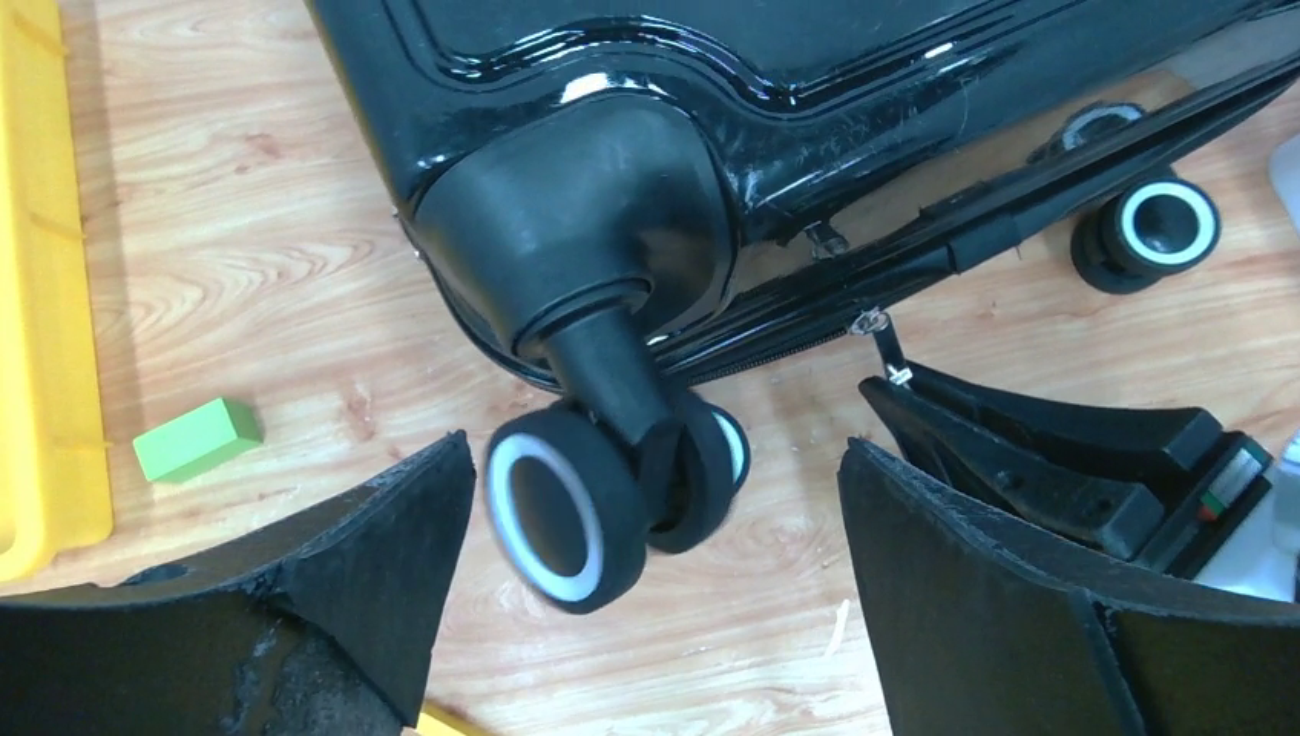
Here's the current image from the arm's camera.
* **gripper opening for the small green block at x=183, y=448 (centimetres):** 3
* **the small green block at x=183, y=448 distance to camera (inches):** 13
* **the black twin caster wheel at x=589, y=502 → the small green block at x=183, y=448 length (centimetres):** 30
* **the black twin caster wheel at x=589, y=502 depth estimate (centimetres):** 15
